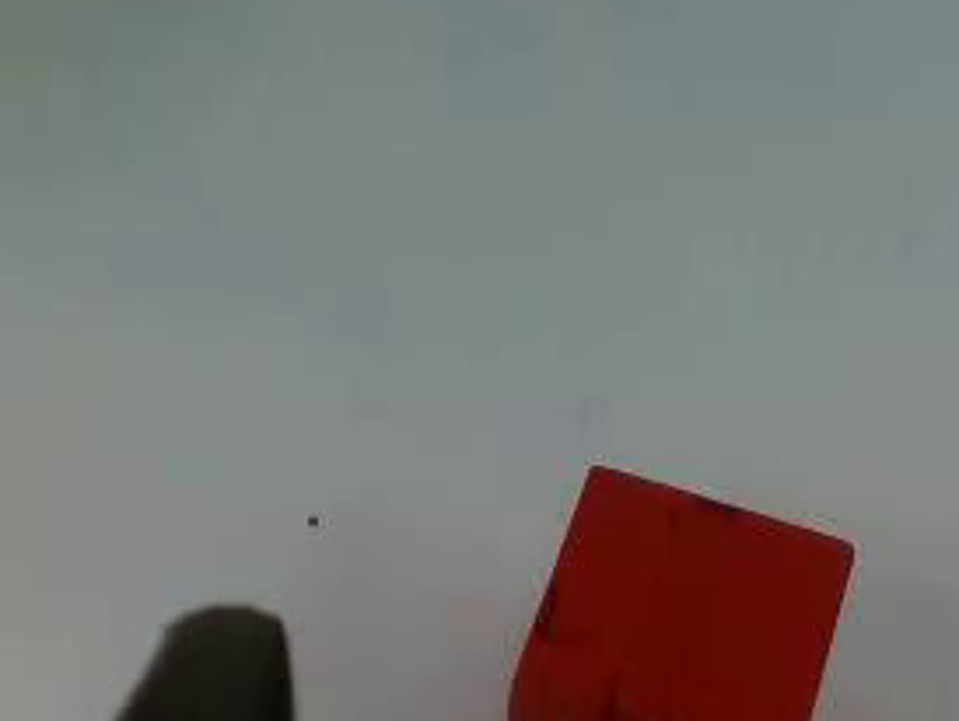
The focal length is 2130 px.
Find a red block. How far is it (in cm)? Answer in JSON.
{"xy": [673, 663], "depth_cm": 35.9}
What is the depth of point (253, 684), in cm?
10.3
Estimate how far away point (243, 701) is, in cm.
10.1
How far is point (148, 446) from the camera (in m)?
0.46
